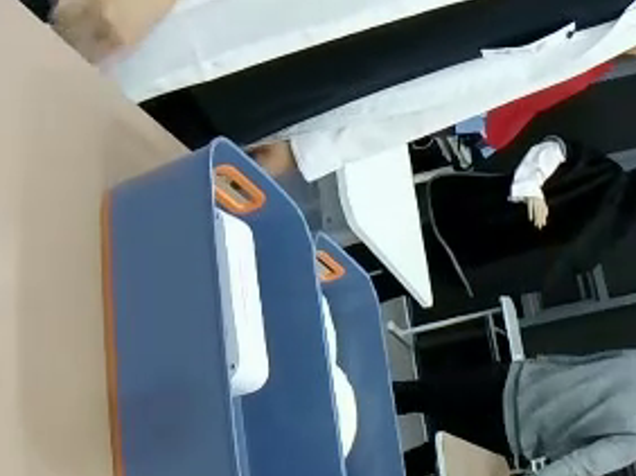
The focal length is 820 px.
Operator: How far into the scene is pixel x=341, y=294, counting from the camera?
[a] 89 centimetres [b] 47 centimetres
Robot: [a] 89 centimetres
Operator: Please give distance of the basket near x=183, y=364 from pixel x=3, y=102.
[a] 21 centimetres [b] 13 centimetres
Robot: [a] 21 centimetres
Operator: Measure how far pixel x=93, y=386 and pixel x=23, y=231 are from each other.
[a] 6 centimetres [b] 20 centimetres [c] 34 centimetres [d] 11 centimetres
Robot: [d] 11 centimetres
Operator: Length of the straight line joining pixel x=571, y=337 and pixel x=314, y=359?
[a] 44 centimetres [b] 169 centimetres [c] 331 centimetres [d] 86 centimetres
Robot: [c] 331 centimetres
